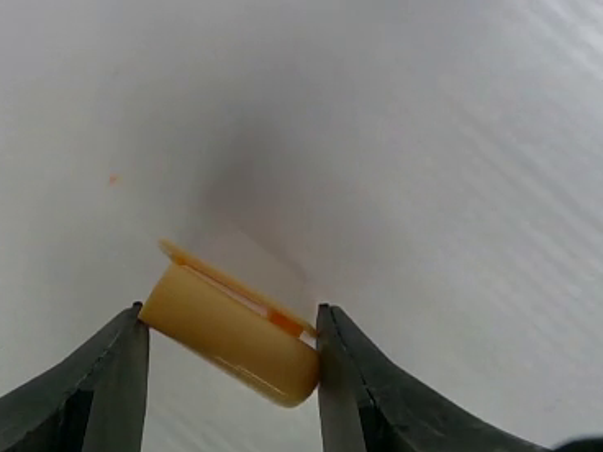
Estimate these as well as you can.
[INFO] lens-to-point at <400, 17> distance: 5.6 inches
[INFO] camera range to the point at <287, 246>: 6.2 inches
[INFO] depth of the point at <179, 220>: 6.3 inches
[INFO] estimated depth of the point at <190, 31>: 5.8 inches
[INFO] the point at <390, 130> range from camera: 5.8 inches
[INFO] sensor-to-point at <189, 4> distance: 5.8 inches
